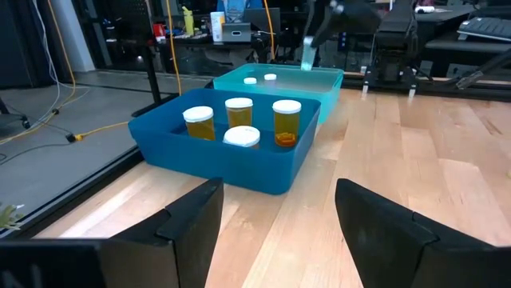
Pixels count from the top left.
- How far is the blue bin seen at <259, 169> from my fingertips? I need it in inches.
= 7.9
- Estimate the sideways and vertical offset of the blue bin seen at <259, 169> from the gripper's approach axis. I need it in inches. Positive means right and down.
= (-0.3, 3.0)
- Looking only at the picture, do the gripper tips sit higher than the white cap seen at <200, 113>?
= no
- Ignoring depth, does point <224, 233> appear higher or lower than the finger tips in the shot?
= lower
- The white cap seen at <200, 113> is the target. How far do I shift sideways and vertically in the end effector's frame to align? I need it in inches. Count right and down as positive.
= (-3.9, 1.2)
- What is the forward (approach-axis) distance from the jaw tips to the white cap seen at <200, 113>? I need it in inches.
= 11.5
